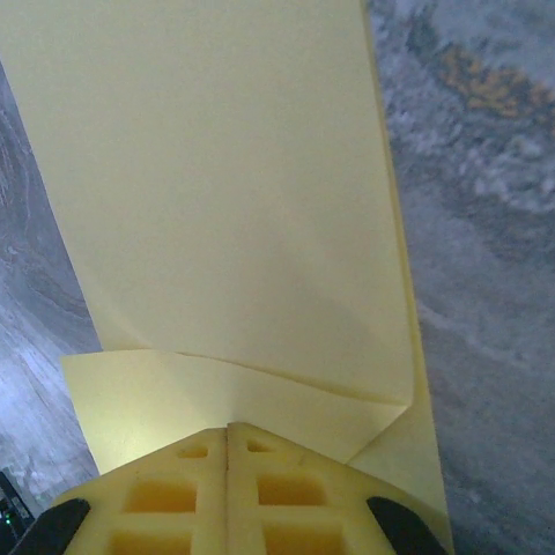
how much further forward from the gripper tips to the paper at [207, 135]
Something like 0.2 in.
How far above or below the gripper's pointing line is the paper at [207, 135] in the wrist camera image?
Shift 2.4 in up to line up.
